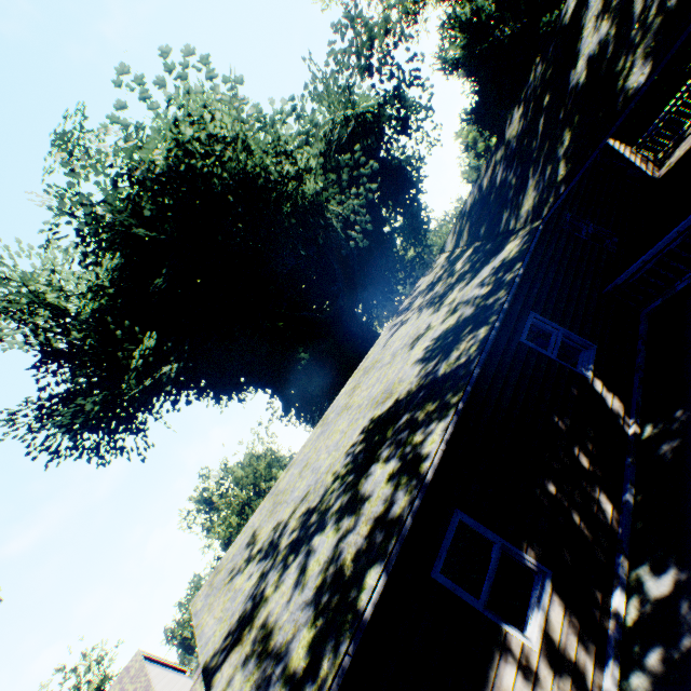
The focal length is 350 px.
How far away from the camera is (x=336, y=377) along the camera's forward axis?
2250cm

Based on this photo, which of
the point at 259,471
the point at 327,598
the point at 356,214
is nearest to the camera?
the point at 327,598

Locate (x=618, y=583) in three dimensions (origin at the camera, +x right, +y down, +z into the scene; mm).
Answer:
(4029, 3518, 5105)

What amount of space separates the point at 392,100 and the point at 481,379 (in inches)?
657

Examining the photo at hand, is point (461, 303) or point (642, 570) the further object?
point (461, 303)

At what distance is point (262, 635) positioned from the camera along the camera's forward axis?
15.1ft

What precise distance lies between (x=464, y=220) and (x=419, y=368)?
898cm

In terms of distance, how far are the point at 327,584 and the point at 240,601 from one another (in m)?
2.80

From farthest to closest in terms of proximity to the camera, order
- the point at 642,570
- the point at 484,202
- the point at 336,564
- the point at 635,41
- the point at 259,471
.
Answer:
1. the point at 259,471
2. the point at 484,202
3. the point at 635,41
4. the point at 642,570
5. the point at 336,564

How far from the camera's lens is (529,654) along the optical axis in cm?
455

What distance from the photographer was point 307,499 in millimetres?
6973

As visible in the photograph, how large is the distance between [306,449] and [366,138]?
59.3ft

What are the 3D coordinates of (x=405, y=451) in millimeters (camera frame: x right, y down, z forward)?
(883, 1568, 5094)

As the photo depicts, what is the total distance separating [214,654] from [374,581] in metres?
3.71

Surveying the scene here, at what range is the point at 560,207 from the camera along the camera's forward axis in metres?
10.8

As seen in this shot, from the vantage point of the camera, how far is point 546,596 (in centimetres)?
494

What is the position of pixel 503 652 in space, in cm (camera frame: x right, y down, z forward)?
(207, 402, 452)

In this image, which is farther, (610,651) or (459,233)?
(459,233)

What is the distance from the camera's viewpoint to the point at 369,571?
3783 millimetres

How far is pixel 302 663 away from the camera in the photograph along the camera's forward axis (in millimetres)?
3588

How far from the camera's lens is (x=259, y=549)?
23.4ft

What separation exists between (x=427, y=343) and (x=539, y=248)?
4.55 metres
